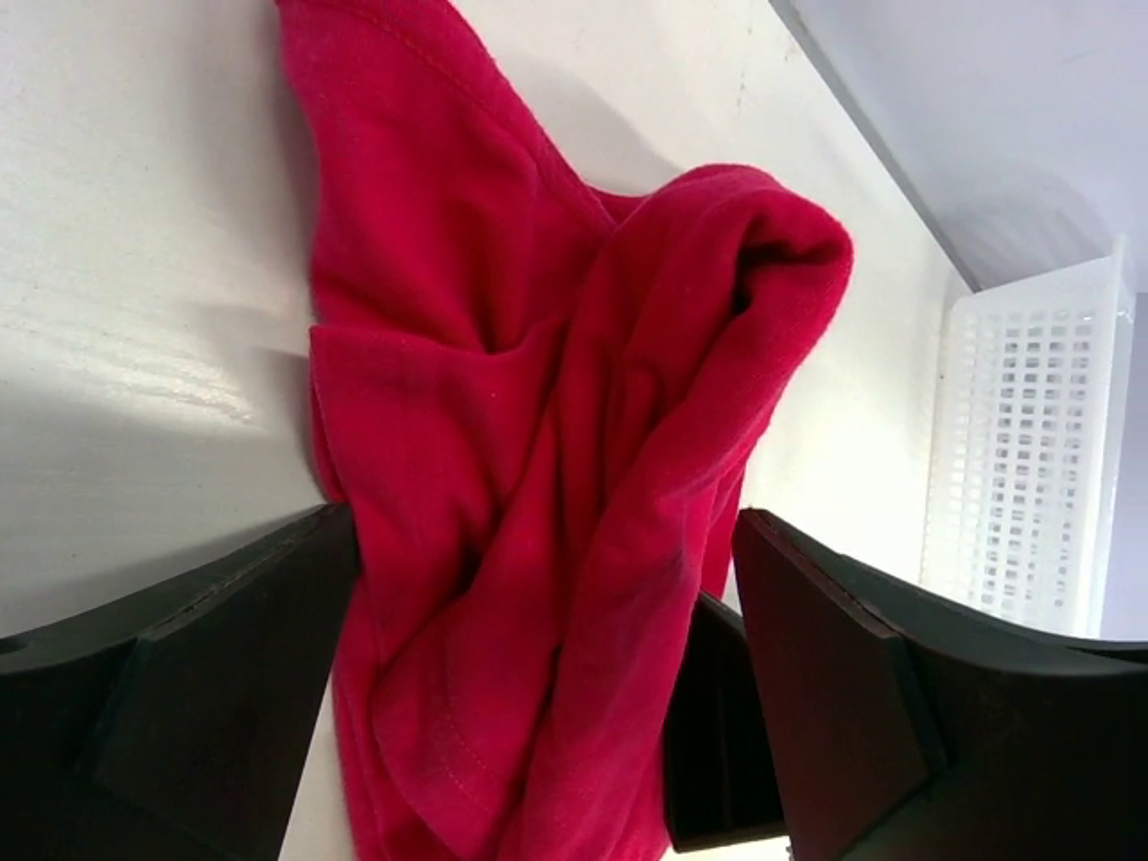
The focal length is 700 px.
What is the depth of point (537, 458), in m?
0.146
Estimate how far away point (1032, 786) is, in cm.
5.6
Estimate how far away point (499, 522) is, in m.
0.149
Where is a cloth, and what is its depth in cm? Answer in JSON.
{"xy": [556, 359], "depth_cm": 15.2}
